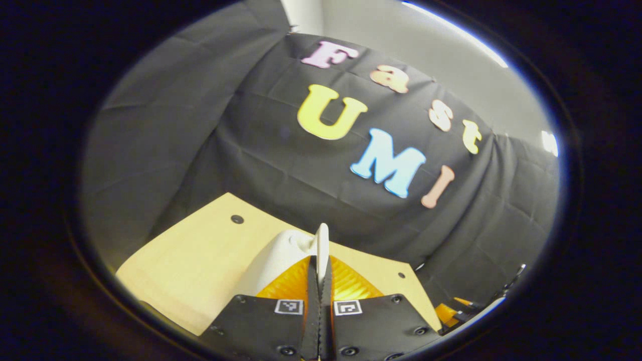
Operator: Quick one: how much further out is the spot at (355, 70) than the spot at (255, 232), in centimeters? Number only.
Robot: 13.8
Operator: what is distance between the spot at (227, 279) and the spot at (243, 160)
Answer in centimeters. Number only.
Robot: 83.6
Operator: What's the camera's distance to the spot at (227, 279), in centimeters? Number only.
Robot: 35.1
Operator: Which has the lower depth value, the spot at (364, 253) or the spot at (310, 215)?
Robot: spot at (364, 253)
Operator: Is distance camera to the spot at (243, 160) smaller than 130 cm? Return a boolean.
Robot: True
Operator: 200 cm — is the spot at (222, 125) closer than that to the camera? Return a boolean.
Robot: True
